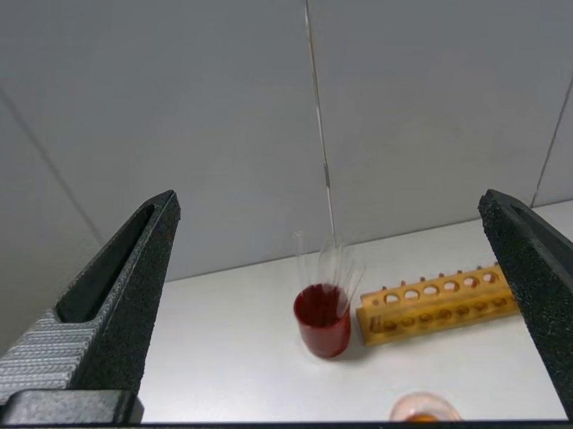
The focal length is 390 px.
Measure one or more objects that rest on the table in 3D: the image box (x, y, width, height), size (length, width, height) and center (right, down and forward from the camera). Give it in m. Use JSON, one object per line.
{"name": "red cup", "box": [293, 284, 58, 74], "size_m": [0.080, 0.078, 0.096], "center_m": [0.057, 0.164, 0.583]}

